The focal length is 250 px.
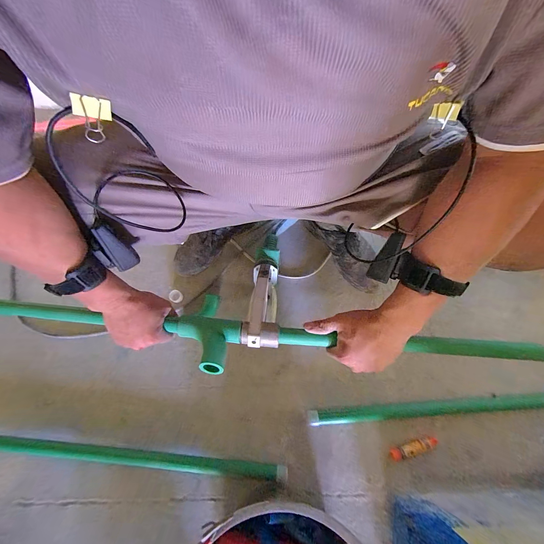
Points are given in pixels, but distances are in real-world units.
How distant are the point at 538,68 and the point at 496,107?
3.6cm

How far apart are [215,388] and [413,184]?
1.745ft

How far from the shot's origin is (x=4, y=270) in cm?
65.9

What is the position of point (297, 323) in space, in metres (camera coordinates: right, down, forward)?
(0.062, 0.124, 0.601)

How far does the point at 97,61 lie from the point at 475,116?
0.310m

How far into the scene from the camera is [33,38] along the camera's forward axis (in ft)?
0.493

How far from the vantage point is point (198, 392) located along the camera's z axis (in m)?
0.552

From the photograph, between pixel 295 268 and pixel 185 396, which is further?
pixel 295 268

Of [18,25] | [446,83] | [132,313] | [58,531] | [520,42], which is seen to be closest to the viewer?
[18,25]

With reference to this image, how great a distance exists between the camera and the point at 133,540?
17.78 inches

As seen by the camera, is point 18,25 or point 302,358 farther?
point 302,358

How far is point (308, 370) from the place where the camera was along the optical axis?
572mm

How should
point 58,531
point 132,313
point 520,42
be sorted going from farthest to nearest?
point 58,531, point 132,313, point 520,42

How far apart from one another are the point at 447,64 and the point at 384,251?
0.681 feet

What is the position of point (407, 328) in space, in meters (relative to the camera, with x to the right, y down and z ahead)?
(0.177, 0.074, 0.328)

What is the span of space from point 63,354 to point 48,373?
1.78 inches

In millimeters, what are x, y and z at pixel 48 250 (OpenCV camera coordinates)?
(-256, -24, 288)

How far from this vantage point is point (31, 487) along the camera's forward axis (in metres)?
0.503

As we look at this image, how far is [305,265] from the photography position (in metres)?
0.651

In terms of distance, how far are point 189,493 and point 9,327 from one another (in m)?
0.542

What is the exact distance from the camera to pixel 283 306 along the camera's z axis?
2.055 ft

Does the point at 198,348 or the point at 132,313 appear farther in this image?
the point at 198,348

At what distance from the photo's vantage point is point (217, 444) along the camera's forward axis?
50.5cm
